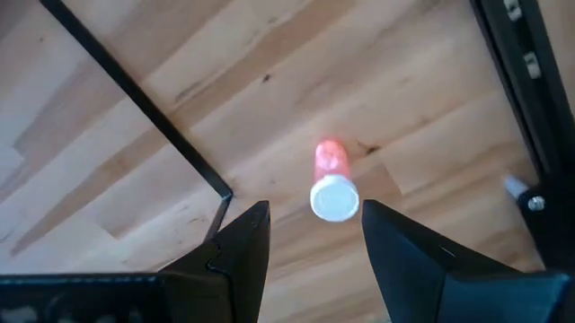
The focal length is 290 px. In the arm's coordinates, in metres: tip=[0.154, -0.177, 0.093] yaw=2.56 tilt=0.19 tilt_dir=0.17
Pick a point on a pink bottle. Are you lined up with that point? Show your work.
Pink bottle: at (334, 197)
Going straight down, the gripper lands at: (329, 115)
Error right in the image ≈ 0.006 m
Error up in the image ≈ -0.025 m
Image right, in the arm's axes = (cos(yaw), sin(yaw)) = (cos(2.56), sin(2.56)) = (-0.836, 0.549)
Image up, in the arm's axes = (-sin(yaw), cos(yaw)) = (-0.549, -0.836)
Move = error right × image right + error up × image up = 0.006 × (-0.836, 0.549) + (-0.025) × (-0.549, -0.836) = (0.009, 0.024) m
Target = tip + move = (0.154, -0.177) + (0.009, 0.024) = (0.163, -0.153) m
Distance to move = √(0.009² + 0.024²) = 0.026 m
Lined up (within 0.02 m)? 0.026 ≥ 0.02, so no
